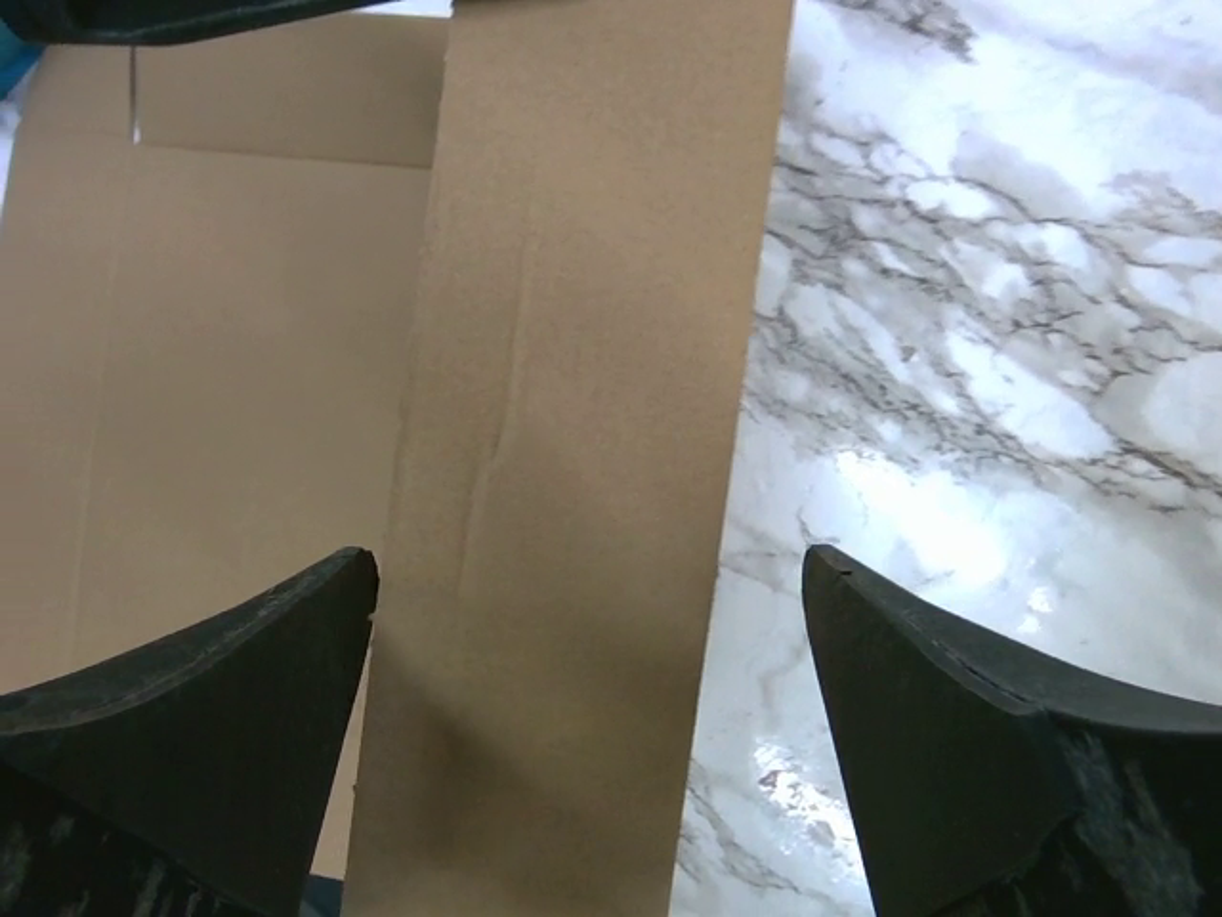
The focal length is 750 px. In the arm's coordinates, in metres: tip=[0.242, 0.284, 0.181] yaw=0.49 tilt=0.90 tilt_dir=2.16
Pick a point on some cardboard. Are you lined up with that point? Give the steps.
Cardboard: pixel (608, 134)
Spot straight below the gripper: (585, 561)
Error right in the picture ≈ 0.008 m
Error up in the picture ≈ 0.077 m
Picture right, in the arm's axes = (cos(yaw), sin(yaw)) = (cos(0.49), sin(0.49)) = (0.882, 0.471)
Picture up, in the arm's axes = (-sin(yaw), cos(yaw)) = (-0.471, 0.882)
Move = error right × picture right + error up × picture up = 0.008 × (0.882, 0.471) + 0.077 × (-0.471, 0.882) = (-0.029, 0.072) m
Target = tip + move = (0.242, 0.284) + (-0.029, 0.072) = (0.213, 0.356) m
Distance to move = √((-0.029)² + 0.072²) = 0.078 m
Lined up (within 0.02 m)? 0.078 ≥ 0.02, so no
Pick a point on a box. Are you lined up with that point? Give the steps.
Box: pixel (281, 342)
Spot straight below the gripper: (585, 561)
Error right in the picture ≈ -0.165 m
Error up in the picture ≈ 0.079 m
Picture right, in the arm's axes = (cos(yaw), sin(yaw)) = (cos(0.49), sin(0.49)) = (0.882, 0.471)
Picture up, in the arm's axes = (-sin(yaw), cos(yaw)) = (-0.471, 0.882)
Move = error right × picture right + error up × picture up = -0.165 × (0.882, 0.471) + 0.079 × (-0.471, 0.882) = (-0.183, -0.008) m
Target = tip + move = (0.242, 0.284) + (-0.183, -0.008) = (0.059, 0.276) m
Distance to move = √((-0.183)² + (-0.008)²) = 0.183 m
Lined up (within 0.02 m)? 0.183 ≥ 0.02, so no
